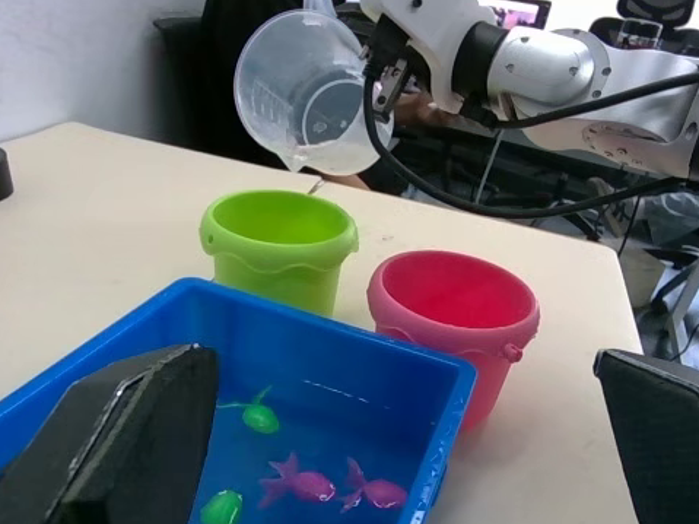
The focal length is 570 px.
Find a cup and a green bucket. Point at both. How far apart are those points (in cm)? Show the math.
Cup: at (304, 98), depth ≈ 37.3 cm
Green bucket: at (280, 245), depth ≈ 35.6 cm
Offset in the image plane ≈ 10.1 cm
Depth offset = 37.3 − 35.6 = 1.7 cm
Straight-line distance = √(offset in the image plane² + depth offset²) = √(10.1² + 1.7²) = 10.2 cm
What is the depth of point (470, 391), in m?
0.28
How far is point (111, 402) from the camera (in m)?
0.07
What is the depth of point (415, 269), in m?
0.36
